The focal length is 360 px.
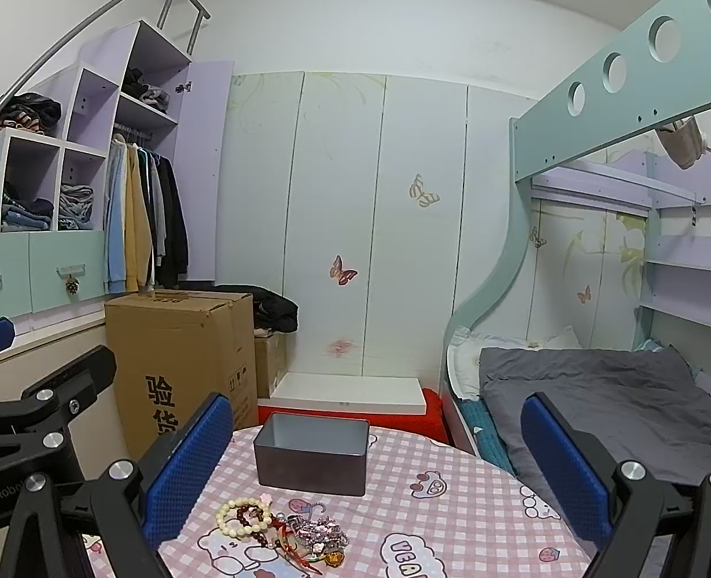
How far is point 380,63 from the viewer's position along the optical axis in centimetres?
149.9

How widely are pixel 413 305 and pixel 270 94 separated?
4.069ft

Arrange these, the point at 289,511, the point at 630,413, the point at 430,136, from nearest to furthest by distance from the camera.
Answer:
the point at 289,511
the point at 630,413
the point at 430,136

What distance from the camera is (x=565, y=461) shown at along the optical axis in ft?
0.234

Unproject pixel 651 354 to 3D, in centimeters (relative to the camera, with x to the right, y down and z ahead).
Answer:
(135.7, 30.0, 121.2)

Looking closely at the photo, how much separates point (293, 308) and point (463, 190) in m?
0.924

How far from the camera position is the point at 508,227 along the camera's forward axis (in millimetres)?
1534

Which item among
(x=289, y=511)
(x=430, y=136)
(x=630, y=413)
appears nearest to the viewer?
(x=289, y=511)

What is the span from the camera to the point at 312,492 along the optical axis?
408 millimetres

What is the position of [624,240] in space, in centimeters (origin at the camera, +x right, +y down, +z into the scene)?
(141.3, -26.3, 149.2)

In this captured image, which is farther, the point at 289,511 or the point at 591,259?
the point at 591,259

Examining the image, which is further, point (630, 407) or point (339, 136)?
point (339, 136)

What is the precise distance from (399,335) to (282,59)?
1492 millimetres

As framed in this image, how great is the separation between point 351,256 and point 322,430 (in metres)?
1.175

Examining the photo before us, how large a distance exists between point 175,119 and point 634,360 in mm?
2425

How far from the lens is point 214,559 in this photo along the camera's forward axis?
0.269 meters

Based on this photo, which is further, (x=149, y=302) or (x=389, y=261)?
(x=389, y=261)

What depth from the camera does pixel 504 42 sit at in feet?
4.728

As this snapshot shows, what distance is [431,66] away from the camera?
1487 mm

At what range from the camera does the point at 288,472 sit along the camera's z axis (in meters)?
0.406

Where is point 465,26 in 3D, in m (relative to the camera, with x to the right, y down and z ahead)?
(0.552, -1.379, 1.444)

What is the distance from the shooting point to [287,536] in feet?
1.020

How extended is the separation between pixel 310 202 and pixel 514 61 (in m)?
1.295
